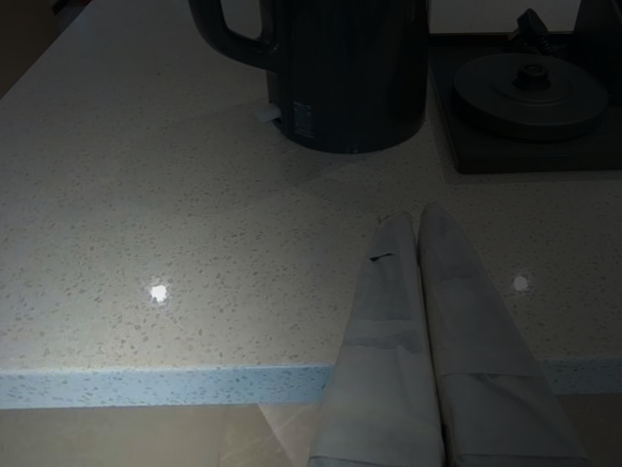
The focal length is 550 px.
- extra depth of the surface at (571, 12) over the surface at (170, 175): 224 millimeters
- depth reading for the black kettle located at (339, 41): 413 millimeters
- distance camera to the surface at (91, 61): 629 millimeters
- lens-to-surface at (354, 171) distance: 450 millimeters
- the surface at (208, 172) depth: 459 millimeters
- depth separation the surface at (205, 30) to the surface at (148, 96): 166 millimeters
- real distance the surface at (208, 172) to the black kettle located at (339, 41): 147 millimeters
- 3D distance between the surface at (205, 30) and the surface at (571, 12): 518 millimeters
